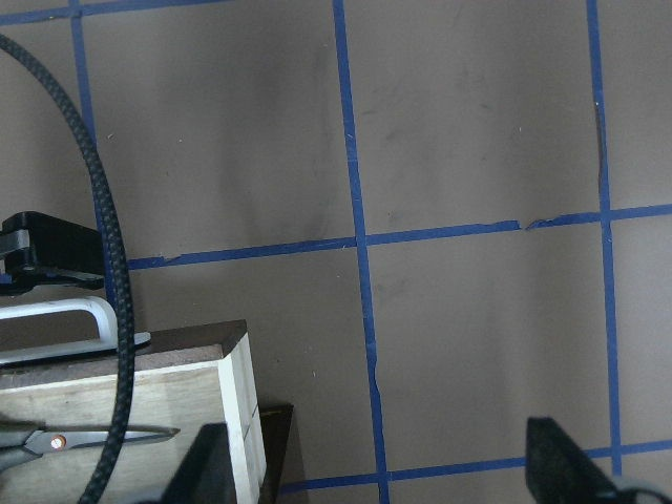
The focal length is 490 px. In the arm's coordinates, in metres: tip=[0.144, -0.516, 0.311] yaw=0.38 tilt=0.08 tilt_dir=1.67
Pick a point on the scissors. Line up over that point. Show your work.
Scissors: at (24, 441)
Going straight down, the gripper lands at: (346, 305)
Gap right in the image ~ -0.240 m
Gap up in the image ~ -0.078 m
Image right, in the arm's axes = (cos(yaw), sin(yaw)) = (cos(0.38), sin(0.38)) = (0.929, 0.371)
Image up, in the arm's axes = (-sin(yaw), cos(yaw)) = (-0.371, 0.929)
Move = gap right * image right + gap up * image up = -0.240 * (0.929, 0.371) + (-0.078) * (-0.371, 0.929) = (-0.194, -0.162) m
Target = tip + move = (0.144, -0.516) + (-0.194, -0.162) = (-0.050, -0.678) m
Distance to move = sqrt((-0.194)**2 + (-0.162)**2) = 0.253 m
Lined up already (within 0.02 m)? 0.253 >= 0.02, so no
